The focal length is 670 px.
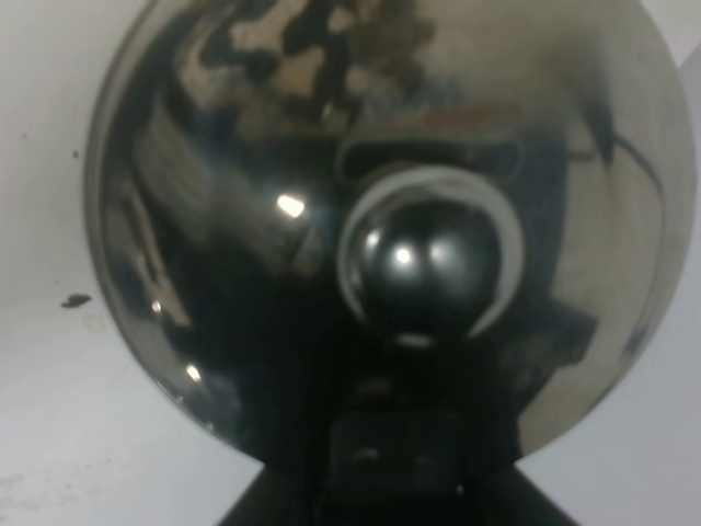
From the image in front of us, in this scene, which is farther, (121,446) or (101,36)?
(121,446)

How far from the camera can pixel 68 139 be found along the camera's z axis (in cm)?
18.8

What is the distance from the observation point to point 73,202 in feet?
0.67

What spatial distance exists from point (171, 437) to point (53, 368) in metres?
0.11

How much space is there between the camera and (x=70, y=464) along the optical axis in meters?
0.32

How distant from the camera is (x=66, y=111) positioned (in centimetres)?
18.1

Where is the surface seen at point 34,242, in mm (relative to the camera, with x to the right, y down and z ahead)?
(-99, -7, 208)

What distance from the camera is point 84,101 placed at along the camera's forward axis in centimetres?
18.2

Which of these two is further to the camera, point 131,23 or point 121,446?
point 121,446

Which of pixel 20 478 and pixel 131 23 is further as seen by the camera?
pixel 20 478

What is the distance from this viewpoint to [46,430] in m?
0.29

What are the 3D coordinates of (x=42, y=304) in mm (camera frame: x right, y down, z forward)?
(-106, 14, 230)

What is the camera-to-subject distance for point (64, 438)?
11.79 inches

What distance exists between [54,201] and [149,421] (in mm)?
158

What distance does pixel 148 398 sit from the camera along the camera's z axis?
1.018ft

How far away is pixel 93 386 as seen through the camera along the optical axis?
11.08 inches

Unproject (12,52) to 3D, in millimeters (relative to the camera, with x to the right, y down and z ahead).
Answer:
(-82, -51, 163)

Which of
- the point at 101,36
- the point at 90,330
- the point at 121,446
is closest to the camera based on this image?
the point at 101,36

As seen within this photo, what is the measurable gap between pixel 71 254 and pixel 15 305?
0.086 ft

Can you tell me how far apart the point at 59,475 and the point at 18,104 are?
21.2 cm

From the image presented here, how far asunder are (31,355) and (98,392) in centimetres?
4.6

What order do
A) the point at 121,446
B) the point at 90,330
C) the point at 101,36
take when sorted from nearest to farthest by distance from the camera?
the point at 101,36 → the point at 90,330 → the point at 121,446
